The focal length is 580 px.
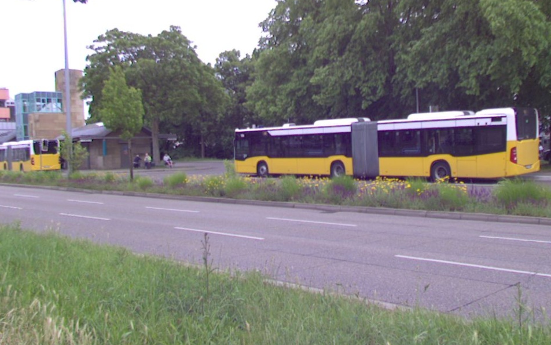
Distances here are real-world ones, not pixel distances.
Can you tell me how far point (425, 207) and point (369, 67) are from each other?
17582 mm

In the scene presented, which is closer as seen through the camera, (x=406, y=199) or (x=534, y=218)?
(x=534, y=218)

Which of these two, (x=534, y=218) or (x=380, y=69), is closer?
(x=534, y=218)

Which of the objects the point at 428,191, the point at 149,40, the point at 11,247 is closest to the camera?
the point at 11,247

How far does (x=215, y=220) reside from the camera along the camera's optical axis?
598 inches

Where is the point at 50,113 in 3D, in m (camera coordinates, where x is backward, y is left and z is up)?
(-69.55, 26.80, 6.80)

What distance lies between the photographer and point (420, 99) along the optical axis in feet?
107

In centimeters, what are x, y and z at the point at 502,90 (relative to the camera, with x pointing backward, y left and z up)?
(-2735, -1095, 383)

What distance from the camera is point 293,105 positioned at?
36613 millimetres

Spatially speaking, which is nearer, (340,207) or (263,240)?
(263,240)

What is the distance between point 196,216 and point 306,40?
21536 mm

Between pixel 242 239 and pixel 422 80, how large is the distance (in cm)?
1912

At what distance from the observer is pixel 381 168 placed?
2744cm

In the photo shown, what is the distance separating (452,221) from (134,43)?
4132 centimetres

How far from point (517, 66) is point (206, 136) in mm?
56035

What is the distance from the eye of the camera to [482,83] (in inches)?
1091

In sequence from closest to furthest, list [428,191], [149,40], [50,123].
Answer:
[428,191]
[149,40]
[50,123]

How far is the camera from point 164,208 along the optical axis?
65.6 feet

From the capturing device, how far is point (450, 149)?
25439 mm

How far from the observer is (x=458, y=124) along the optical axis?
24.4 meters

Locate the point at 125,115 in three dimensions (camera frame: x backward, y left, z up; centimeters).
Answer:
(-2799, 723, 266)

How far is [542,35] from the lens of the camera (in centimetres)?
2409

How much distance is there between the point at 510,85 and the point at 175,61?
3033cm
